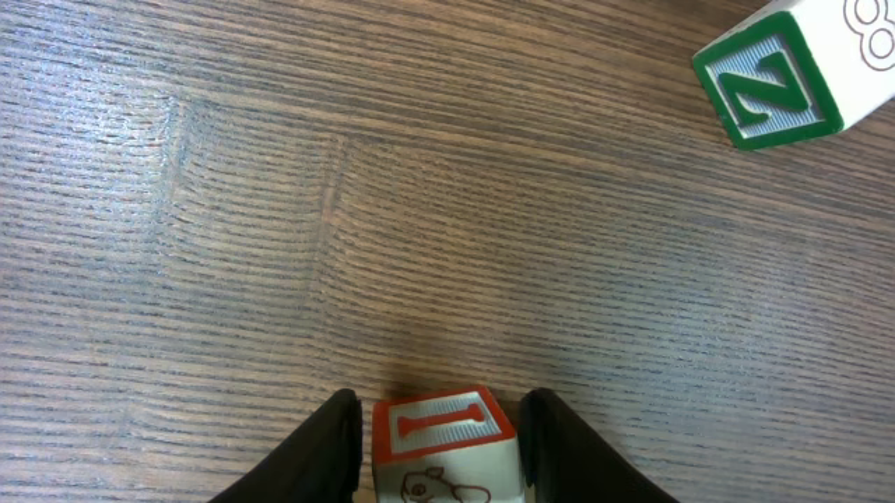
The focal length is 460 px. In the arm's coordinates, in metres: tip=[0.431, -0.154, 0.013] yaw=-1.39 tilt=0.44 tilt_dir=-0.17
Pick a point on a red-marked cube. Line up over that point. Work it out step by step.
Red-marked cube: pixel (441, 436)
Going straight down, the gripper lands at: (443, 407)
Gap right in the image ≈ -0.002 m
Gap up in the image ≈ -0.005 m
Image right, in the arm's axes = (cos(yaw), sin(yaw)) = (cos(-1.39), sin(-1.39)) = (0.180, -0.984)
Image up, in the arm's axes = (-sin(yaw), cos(yaw)) = (0.984, 0.180)
Move = gap right * image right + gap up * image up = -0.002 * (0.180, -0.984) + (-0.005) * (0.984, 0.180) = (-0.005, 0.001) m
Target = tip + move = (0.431, -0.154) + (-0.005, 0.001) = (0.426, -0.153) m
Length of the move = sqrt((-0.005)^2 + 0.001^2) = 0.005 m
Lined up already (within 0.02 m)? 0.005 < 0.02, so yes
